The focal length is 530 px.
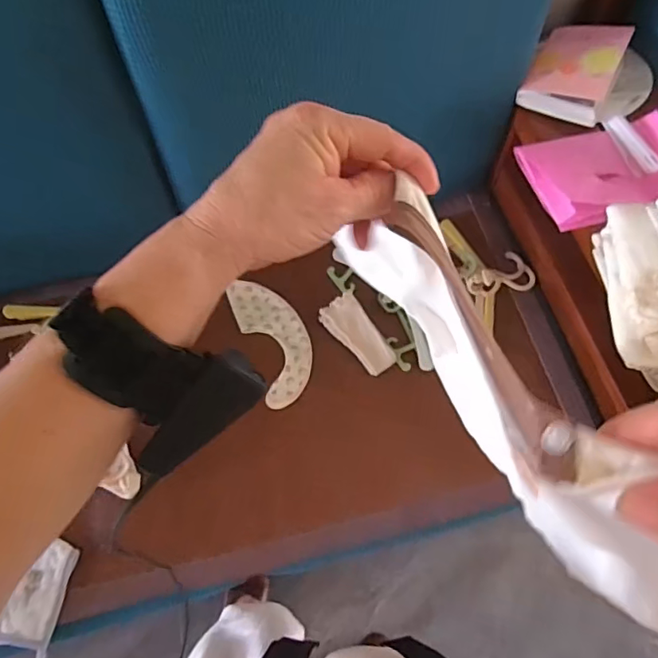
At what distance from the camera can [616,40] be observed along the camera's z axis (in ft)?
2.55

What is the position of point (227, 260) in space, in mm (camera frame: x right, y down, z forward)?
(-46, -31, 240)

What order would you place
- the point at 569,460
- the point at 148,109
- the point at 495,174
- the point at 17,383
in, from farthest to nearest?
the point at 495,174 → the point at 148,109 → the point at 17,383 → the point at 569,460

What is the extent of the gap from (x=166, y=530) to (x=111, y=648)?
41.0 cm

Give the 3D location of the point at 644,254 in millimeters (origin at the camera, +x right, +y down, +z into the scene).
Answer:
(364, -86, 616)

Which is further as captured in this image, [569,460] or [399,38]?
[399,38]

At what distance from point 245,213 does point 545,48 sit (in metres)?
0.78

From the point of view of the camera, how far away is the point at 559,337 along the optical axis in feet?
2.71

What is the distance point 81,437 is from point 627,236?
630mm

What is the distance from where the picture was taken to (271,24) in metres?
0.72

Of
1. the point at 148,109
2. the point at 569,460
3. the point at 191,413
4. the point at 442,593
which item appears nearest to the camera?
the point at 569,460

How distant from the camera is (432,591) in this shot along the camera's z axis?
3.307 feet

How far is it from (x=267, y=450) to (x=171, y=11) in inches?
22.47

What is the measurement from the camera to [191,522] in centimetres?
70.7

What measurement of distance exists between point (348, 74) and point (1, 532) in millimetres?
750

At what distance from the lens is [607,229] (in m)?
0.66

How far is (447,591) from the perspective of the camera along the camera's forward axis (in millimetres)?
1013

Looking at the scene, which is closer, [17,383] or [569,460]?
[569,460]

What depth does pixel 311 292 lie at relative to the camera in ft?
2.70

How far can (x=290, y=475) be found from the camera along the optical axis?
0.76 metres

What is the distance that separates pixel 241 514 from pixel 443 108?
67.5cm

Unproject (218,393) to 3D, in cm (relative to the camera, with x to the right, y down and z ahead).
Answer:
(-5.4, 3.2, 25.9)

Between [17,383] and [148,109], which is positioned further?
[148,109]
